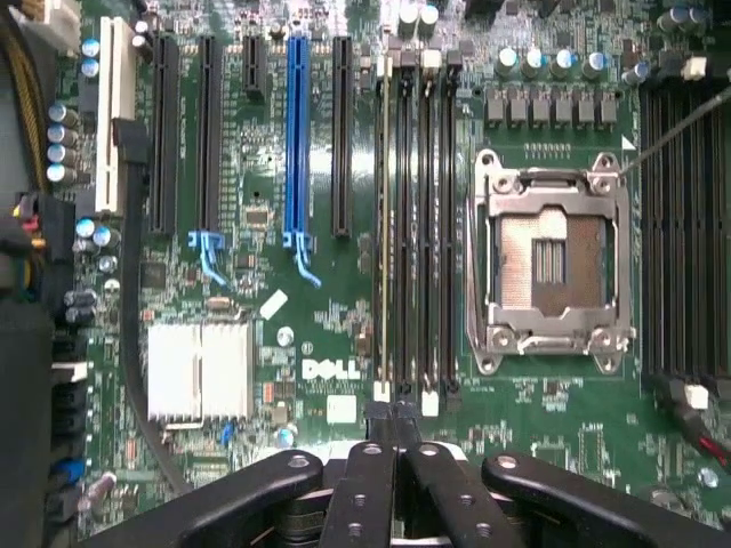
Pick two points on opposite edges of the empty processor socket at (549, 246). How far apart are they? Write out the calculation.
Physical size ≈ 8.4 cm
Opposite edges: (549, 169), (549, 354)
Size in the image = 354 - 169 = 185 px
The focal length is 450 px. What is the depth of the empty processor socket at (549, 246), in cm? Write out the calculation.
Distance = focal length × physical size / size in the image = 450 × 8.4 / 185 = 20.4 cm
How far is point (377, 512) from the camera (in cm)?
8.0
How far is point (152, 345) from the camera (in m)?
0.20
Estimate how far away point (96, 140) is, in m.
0.21
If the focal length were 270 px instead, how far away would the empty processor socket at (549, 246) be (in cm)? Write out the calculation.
Distance = focal length × physical size / size in the image = 270 × 8.4 / 185 = 12.3 cm
